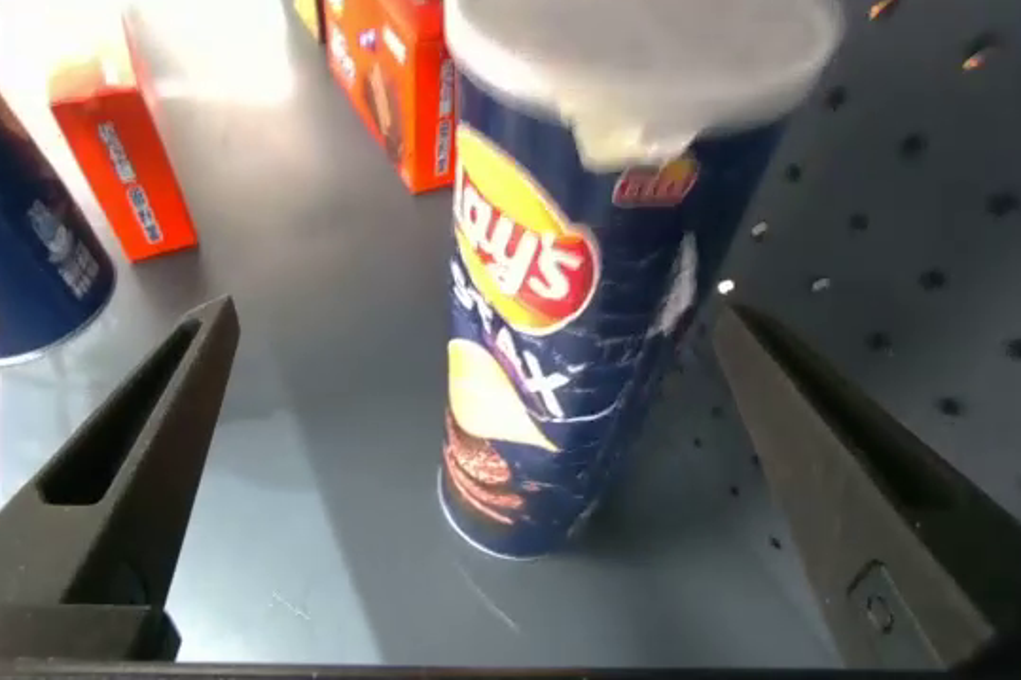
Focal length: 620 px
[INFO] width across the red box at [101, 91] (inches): 1.6
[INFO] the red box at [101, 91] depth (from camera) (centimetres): 28.3
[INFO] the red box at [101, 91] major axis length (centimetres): 10.6
